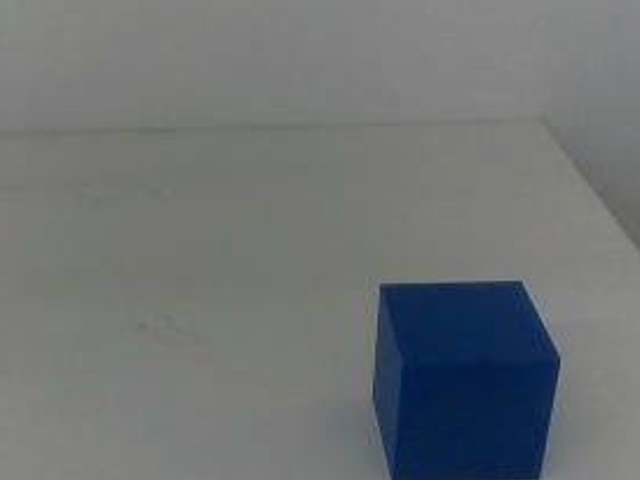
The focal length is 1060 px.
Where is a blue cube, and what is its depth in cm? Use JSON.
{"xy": [470, 361], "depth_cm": 33.9}
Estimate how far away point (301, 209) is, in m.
0.548
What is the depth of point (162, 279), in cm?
48.7
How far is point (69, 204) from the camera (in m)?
0.554
